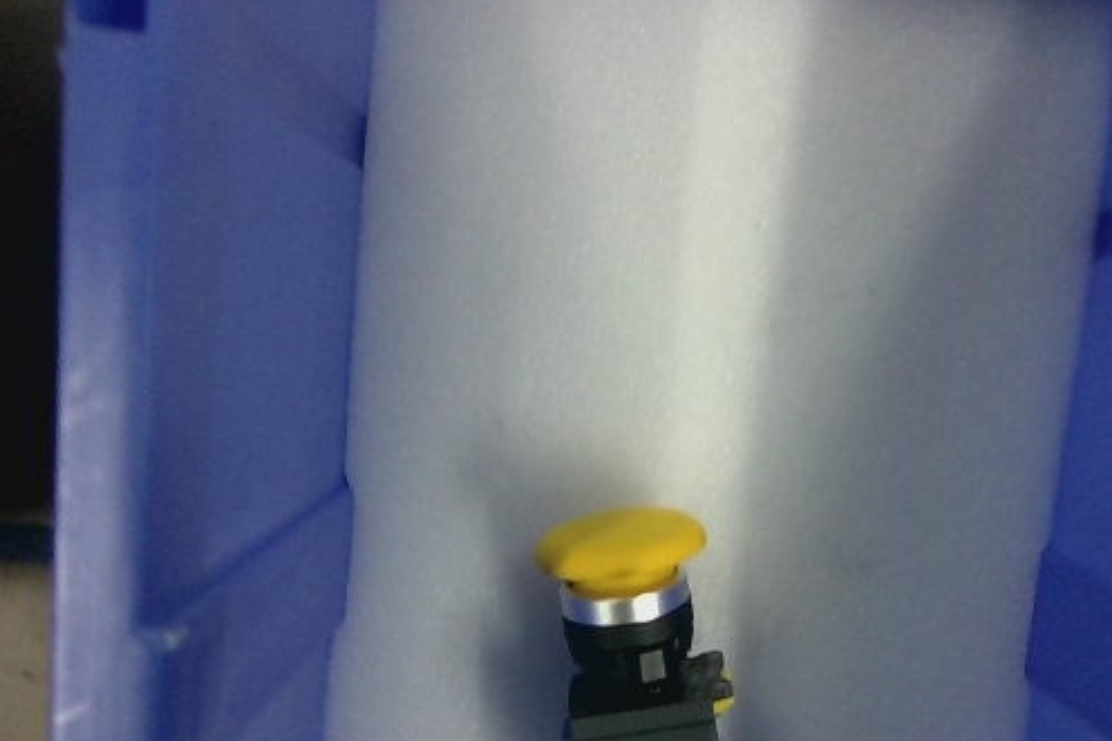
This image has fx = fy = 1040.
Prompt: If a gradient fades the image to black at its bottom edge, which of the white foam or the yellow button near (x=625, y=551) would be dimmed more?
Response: the yellow button

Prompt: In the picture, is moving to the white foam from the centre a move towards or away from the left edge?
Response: away from

